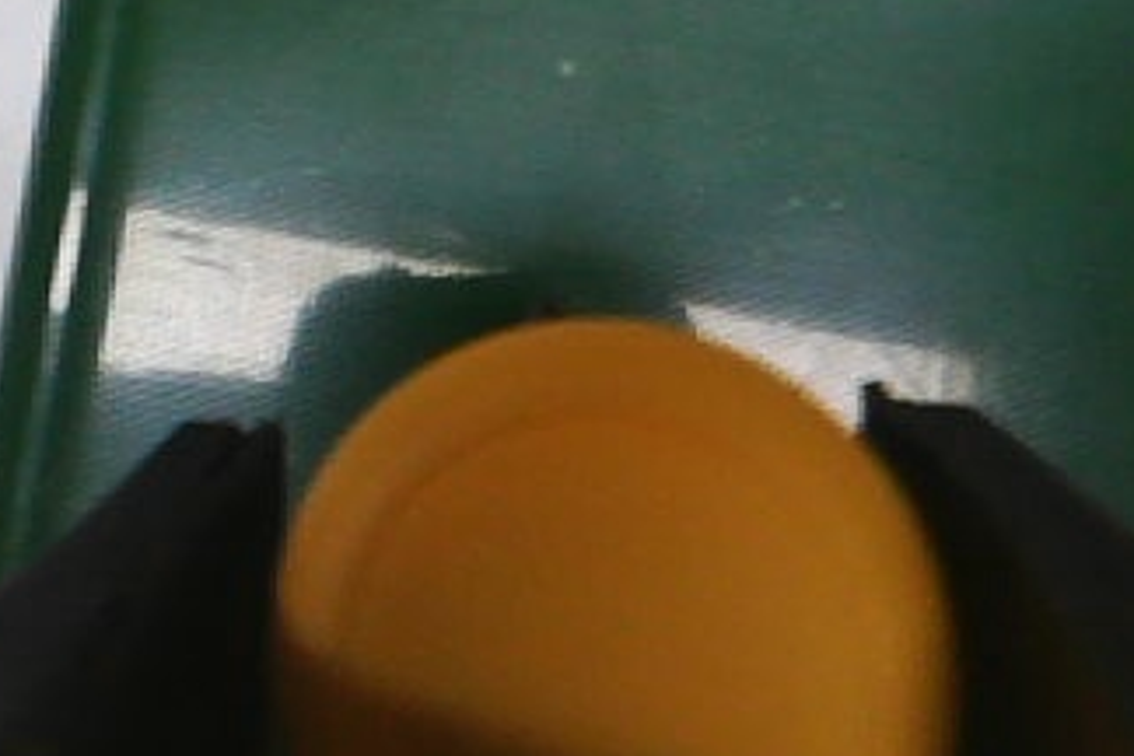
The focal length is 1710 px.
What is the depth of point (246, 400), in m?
0.173
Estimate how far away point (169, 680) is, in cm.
9.5
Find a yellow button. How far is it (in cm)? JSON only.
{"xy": [621, 680], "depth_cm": 9.5}
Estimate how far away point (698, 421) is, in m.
0.099
